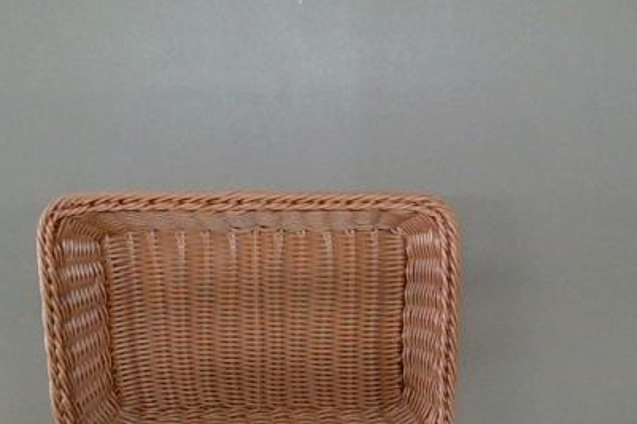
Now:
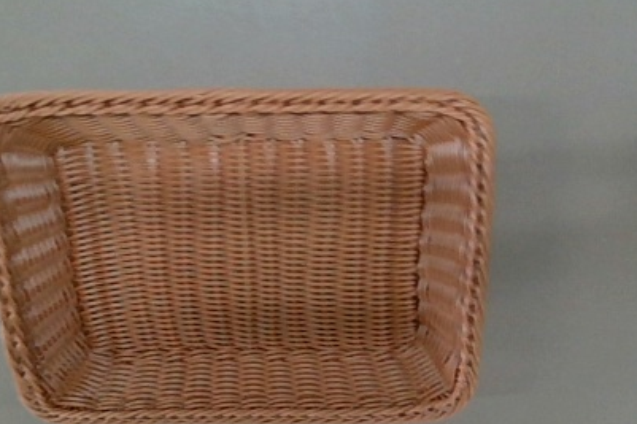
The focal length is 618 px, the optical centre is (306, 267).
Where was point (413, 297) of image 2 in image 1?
[398, 363]
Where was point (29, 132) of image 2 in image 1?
[85, 223]
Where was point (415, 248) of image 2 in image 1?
[399, 320]
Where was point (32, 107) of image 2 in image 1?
[92, 204]
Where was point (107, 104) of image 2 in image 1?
[151, 202]
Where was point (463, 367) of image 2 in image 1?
[440, 421]
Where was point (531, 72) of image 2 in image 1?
[489, 178]
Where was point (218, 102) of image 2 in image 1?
[239, 201]
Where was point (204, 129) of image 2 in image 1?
[226, 222]
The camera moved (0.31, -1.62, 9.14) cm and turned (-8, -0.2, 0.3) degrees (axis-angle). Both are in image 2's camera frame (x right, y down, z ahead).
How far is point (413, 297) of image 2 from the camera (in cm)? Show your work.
In image 1: (398, 363)
Lens distortion: small
Without the rotation = (398, 363) rotated by (8, 0.2, -0.3) degrees = (399, 275)
Disparity in y = 275 - 297 = -22 px
Pixels from centre = 275 - 267 = 8 px
Depth = (focal length * move down - pixels from centre * move ahead) / disparity = (618 * (-1.62) - 8 * 9.14) / (-22) = (-1001.16 - 73.12) / (-22) = -1074.28 / (-22) = 48.8 cm
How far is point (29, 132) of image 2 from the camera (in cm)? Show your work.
In image 1: (85, 223)
Lens distortion: small
Without the rotation = (85, 223) rotated by (8, 0.2, -0.3) degrees = (83, 136)
Disparity in x = 83 - 29 = 54 px
Pixels from centre = 83 - 306 = -223 px
Depth = (focal length * move right - pixels from centre * move ahead) / disparity = (618 * 0.31 - (-223) * 9.14) / 54 = (191.58 - (-2038.22)) / 54 = 2229.8 / 54 = 41.3 cm
